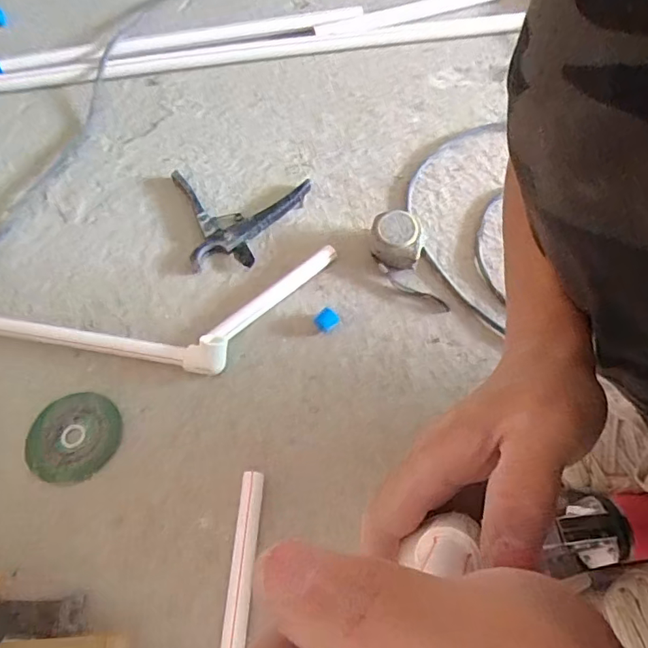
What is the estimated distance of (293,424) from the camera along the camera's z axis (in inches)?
20.67

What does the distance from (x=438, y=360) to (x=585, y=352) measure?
312mm

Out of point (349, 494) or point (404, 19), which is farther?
point (404, 19)

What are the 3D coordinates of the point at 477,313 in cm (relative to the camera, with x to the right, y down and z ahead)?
(17.8, -1.3, 58.3)

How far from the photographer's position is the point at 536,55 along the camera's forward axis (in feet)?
0.538

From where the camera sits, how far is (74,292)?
0.598 m

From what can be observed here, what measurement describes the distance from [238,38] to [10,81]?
344 millimetres

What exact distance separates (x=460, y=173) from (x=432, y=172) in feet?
0.126

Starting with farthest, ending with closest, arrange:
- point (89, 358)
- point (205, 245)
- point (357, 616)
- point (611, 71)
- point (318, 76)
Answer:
1. point (318, 76)
2. point (205, 245)
3. point (89, 358)
4. point (611, 71)
5. point (357, 616)

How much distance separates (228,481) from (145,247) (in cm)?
31.7

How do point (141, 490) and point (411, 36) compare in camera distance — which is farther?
point (411, 36)

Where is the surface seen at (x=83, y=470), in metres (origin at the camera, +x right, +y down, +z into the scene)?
(-0.239, 0.146, 0.498)

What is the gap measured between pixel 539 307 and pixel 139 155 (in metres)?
0.611

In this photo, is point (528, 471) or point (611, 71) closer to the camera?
point (611, 71)

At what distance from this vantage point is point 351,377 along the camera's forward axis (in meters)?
0.549

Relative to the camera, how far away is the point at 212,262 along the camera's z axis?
0.613m

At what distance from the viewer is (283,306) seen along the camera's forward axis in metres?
0.588

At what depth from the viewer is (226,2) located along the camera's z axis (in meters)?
0.861

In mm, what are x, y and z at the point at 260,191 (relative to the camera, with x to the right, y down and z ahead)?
(-84, -177, 670)

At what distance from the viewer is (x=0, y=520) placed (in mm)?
469

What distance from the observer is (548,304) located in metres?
0.272

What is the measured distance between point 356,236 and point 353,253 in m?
0.026

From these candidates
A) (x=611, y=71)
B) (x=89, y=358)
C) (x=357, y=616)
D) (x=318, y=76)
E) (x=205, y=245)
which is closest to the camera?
(x=357, y=616)
